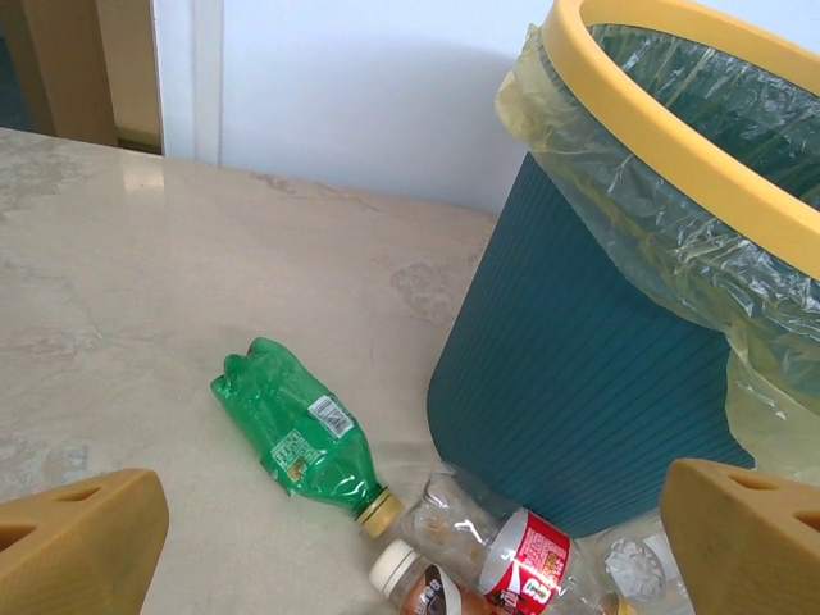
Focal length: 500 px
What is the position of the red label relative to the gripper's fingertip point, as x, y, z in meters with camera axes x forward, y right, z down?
(0.206, 0.074, 0.136)
